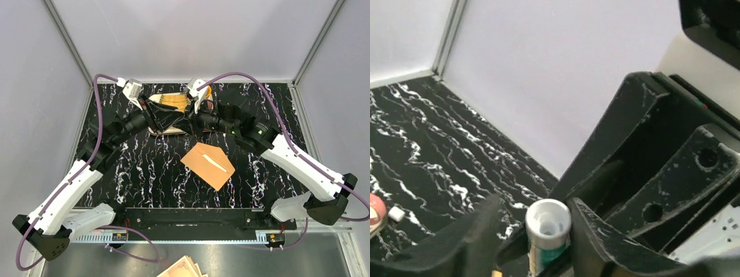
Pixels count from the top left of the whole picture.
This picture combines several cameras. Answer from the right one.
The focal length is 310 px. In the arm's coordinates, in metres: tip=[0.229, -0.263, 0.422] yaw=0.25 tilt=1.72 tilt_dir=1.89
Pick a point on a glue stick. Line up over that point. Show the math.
Glue stick: pixel (547, 222)
Spot straight below the gripper: (515, 229)
Error right in the picture ≈ 0.002 m
Error up in the picture ≈ -0.015 m (measured parallel to the ground, though from here the point appears above the landing spot)
Picture right, in the arm's axes = (cos(yaw), sin(yaw)) = (cos(0.25), sin(0.25)) = (0.969, 0.247)
Picture up, in the arm's axes = (-sin(yaw), cos(yaw)) = (-0.247, 0.969)
Move = error right * picture right + error up * picture up = 0.002 * (0.969, 0.247) + (-0.015) * (-0.247, 0.969) = (0.006, -0.014) m
Target = tip + move = (0.229, -0.263) + (0.006, -0.014) = (0.235, -0.277) m
Length of the move = sqrt(0.006^2 + (-0.014)^2) = 0.015 m
Already lined up (within 0.02 m)? 0.015 < 0.02, so yes
